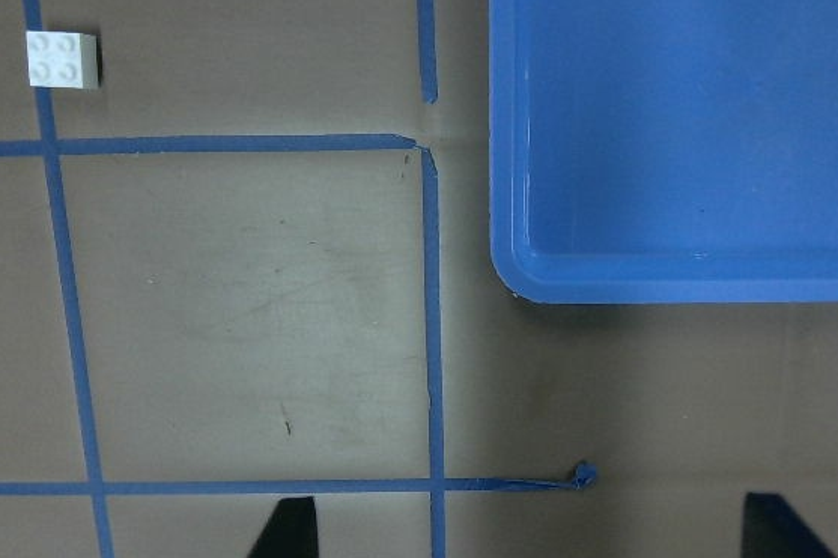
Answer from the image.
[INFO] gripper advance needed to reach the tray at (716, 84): 28.6 cm.
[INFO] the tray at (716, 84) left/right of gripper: Right.
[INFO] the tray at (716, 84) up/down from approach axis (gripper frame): 13.2 cm up.
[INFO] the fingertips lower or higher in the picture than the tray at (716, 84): Lower.
